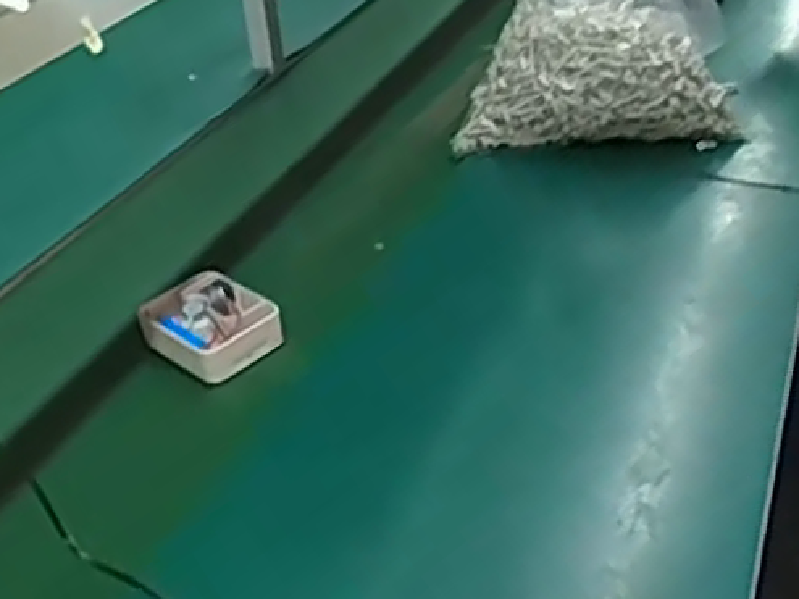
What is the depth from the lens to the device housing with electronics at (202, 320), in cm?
107.3
